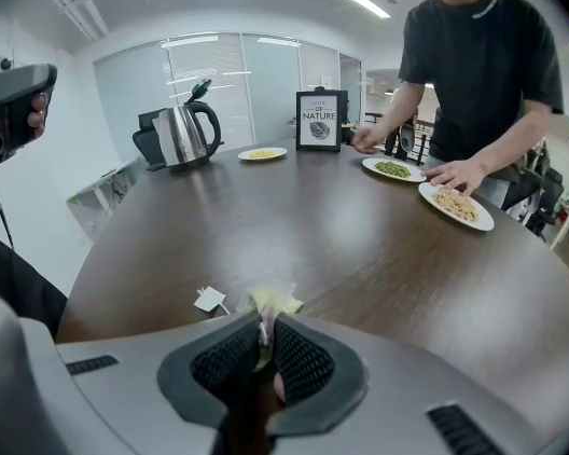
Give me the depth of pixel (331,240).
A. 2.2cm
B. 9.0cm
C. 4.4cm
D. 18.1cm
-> D. 18.1cm
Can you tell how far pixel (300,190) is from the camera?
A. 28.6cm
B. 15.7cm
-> A. 28.6cm
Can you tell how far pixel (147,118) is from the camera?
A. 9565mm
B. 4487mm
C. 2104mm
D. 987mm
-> D. 987mm
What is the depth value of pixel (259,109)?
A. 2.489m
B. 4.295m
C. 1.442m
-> A. 2.489m
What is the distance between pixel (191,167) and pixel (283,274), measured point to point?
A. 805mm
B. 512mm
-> B. 512mm
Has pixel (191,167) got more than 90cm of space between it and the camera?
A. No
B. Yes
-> A. No
